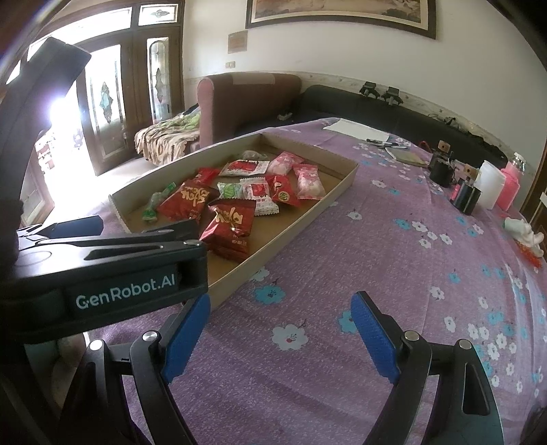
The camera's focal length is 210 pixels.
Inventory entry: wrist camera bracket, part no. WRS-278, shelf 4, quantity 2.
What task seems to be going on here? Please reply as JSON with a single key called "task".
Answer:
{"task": "handling small snack-like packets in an open box with a robotic gripper"}
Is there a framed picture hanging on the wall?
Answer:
Yes, part of a framed picture can be seen high on the wall.
I need to know: is point (191, 231) over 20 centimeters from the camera? (Y/N)
Answer:
N
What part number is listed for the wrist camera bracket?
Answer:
WRS-278
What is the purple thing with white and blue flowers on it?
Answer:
It is a flower-patterned tablecloth covering the table.
